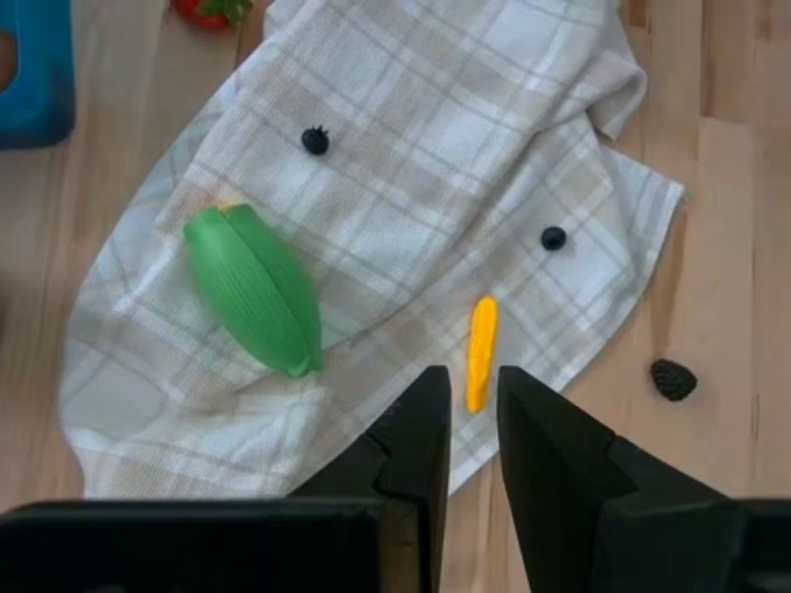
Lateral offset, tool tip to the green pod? 9.1 cm to the left
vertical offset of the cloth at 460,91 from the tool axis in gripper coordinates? 6.5 cm up
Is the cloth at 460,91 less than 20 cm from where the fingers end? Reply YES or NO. NO
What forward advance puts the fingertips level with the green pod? About 13.2 cm
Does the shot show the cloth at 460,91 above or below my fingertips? Above
